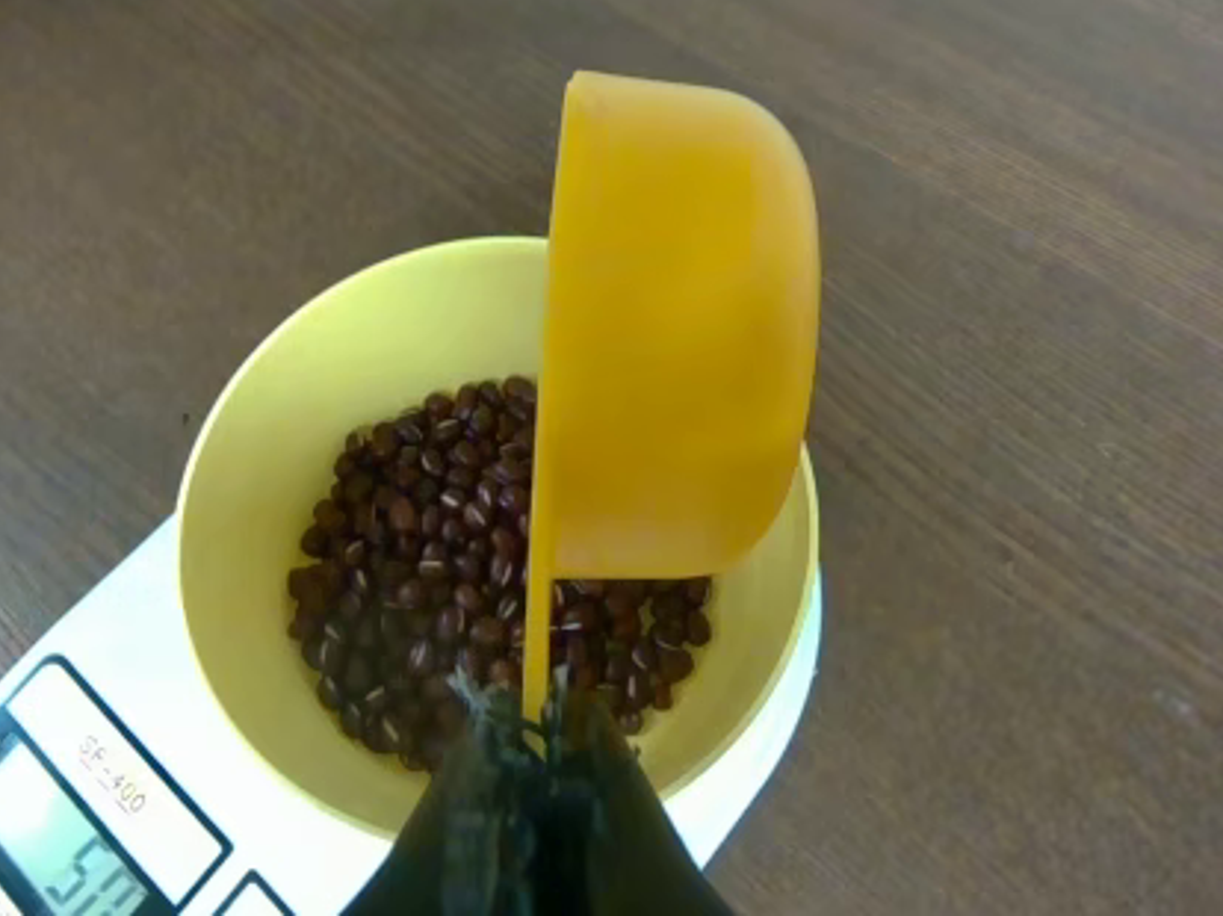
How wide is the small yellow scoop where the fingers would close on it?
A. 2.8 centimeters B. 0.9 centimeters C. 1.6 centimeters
A. 2.8 centimeters

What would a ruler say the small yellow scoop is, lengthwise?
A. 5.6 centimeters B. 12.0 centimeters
A. 5.6 centimeters

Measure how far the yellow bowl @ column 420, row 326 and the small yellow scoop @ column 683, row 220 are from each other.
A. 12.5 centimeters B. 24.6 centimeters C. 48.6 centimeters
A. 12.5 centimeters

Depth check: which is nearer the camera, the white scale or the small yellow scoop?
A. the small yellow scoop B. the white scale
A. the small yellow scoop

